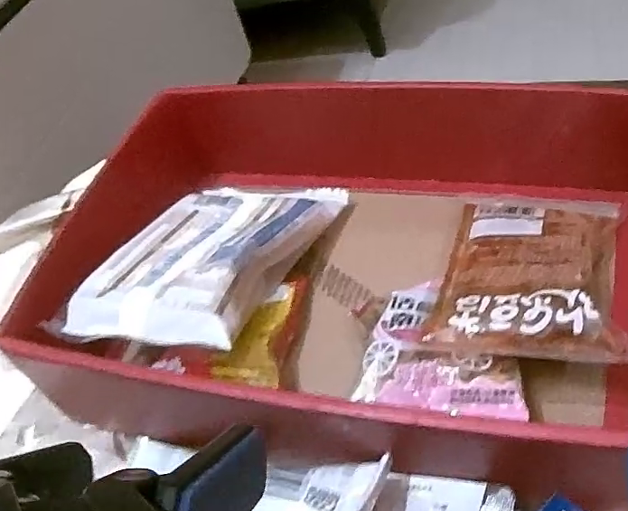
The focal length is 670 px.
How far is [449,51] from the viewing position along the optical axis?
96.2 centimetres

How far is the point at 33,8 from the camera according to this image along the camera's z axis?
0.501 metres

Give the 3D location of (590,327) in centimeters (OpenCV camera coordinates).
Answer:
(10.5, 2.8, 24.2)

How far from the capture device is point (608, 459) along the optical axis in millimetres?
191

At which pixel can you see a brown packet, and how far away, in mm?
(530, 274), 271 mm

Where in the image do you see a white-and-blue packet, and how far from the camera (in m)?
(201,267), 0.303 m

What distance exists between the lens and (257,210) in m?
0.360

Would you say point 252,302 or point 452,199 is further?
point 452,199

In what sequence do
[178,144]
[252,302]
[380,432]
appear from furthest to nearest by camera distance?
[178,144]
[252,302]
[380,432]

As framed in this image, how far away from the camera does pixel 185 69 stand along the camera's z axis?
0.730m

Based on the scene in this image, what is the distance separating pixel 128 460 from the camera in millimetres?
309

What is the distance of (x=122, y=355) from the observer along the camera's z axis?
295 millimetres

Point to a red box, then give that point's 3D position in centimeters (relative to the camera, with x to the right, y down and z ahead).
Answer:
(316, 403), at (0.0, 4.9, 22.2)

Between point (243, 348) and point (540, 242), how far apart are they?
0.465 feet

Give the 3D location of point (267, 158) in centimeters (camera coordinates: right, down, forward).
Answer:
(-2.9, -5.8, 40.6)

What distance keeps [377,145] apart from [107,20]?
14.25 inches

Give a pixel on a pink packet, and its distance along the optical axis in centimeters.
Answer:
[453, 379], 25.2 centimeters

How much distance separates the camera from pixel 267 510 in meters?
0.229

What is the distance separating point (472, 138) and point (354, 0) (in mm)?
661

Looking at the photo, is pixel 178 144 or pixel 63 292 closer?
pixel 63 292

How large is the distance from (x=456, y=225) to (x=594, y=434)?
0.176 m
